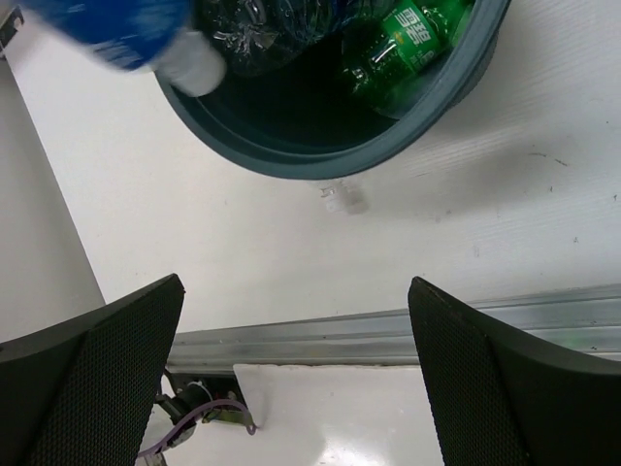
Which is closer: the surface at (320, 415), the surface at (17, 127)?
The surface at (320, 415).
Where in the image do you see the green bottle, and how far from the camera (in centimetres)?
(407, 39), 35.0 cm
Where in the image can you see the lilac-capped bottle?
Not found.
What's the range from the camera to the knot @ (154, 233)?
No knot in view.
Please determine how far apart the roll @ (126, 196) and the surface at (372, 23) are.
Not in view.
